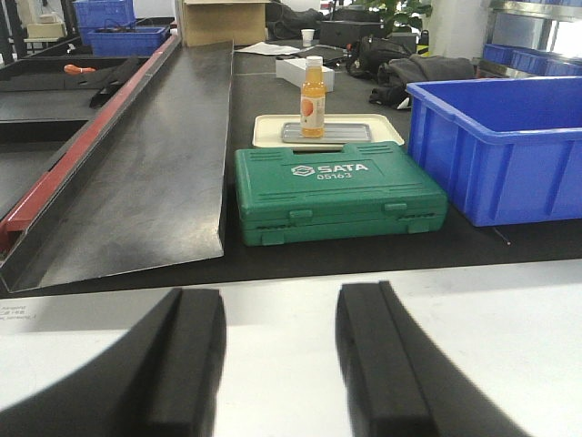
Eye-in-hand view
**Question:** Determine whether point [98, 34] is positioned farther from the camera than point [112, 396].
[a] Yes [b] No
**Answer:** a

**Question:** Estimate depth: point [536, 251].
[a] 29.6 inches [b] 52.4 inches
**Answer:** a

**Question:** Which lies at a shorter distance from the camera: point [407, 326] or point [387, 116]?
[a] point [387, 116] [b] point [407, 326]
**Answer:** b

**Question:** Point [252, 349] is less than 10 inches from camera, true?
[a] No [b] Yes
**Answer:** a

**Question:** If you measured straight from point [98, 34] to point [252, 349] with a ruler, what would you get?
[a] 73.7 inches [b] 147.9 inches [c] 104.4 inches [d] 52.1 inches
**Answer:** c

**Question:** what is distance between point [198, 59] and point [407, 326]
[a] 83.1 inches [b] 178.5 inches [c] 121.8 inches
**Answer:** a

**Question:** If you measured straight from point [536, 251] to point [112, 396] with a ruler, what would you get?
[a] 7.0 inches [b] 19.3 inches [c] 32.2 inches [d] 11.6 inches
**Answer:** c

